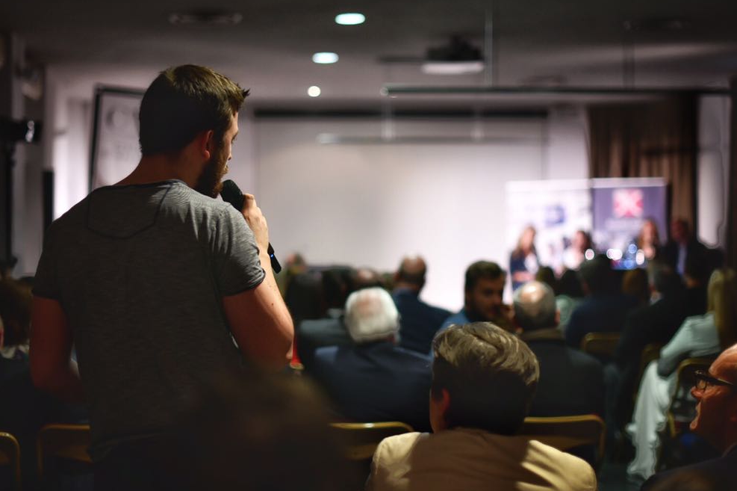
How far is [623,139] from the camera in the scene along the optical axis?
13.1m

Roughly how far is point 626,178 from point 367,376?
1044 centimetres

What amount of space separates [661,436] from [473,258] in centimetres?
911

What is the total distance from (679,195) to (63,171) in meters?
8.04

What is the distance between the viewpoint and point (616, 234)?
11805 millimetres

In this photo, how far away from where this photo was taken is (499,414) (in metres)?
1.86

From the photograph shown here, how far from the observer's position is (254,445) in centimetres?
73

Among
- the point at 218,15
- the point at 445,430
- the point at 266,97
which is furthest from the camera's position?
the point at 266,97

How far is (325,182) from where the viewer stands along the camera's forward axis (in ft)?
44.0

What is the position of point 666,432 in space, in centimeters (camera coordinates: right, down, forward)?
(145, 91, 455)

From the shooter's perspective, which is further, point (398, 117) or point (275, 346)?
point (398, 117)

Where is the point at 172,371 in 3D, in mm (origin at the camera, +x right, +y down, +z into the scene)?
(-322, 207, 1522)

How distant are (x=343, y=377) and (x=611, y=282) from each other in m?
3.09

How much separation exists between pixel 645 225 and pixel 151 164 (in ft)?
32.4

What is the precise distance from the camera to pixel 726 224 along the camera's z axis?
11.3 metres

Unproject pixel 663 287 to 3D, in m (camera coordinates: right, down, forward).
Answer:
(1.71, 0.24, 5.40)

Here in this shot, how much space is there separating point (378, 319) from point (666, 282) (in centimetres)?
262

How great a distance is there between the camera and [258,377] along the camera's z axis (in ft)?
2.59

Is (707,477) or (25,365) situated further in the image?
(25,365)

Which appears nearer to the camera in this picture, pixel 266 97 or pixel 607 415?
pixel 607 415

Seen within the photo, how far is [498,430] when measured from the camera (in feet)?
6.10

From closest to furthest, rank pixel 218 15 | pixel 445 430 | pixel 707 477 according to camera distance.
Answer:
pixel 707 477 < pixel 445 430 < pixel 218 15

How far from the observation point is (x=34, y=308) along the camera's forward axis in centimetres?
161
